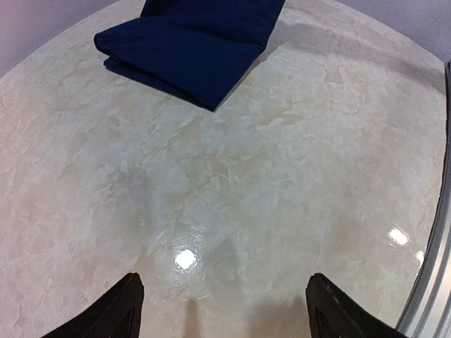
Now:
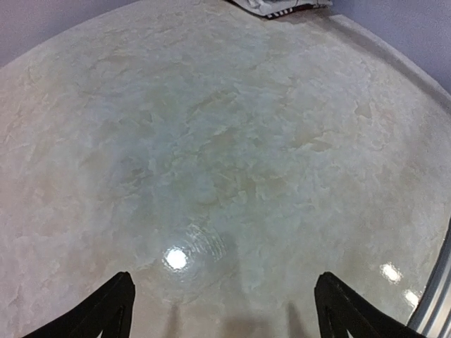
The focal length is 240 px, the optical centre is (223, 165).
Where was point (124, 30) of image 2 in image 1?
[86, 42]
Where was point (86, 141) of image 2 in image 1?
[60, 155]
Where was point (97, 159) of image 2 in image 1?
[73, 171]
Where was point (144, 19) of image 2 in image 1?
[103, 28]
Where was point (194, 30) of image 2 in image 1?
hidden
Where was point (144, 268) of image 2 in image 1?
[129, 269]
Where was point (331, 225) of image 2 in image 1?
[313, 197]
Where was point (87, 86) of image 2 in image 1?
[56, 104]
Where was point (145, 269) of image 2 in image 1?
[130, 269]
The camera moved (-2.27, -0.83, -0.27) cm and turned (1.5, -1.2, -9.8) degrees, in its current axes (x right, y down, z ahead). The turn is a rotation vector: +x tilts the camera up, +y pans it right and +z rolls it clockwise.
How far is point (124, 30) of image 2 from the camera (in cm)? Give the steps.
Same point in image 1: (86, 42)
Lens distortion: too large to triangulate
Estimated depth ≈ 35.9 cm
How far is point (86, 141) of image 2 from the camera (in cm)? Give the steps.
Same point in image 1: (60, 155)
Lens distortion: too large to triangulate
Estimated depth ≈ 23.2 cm
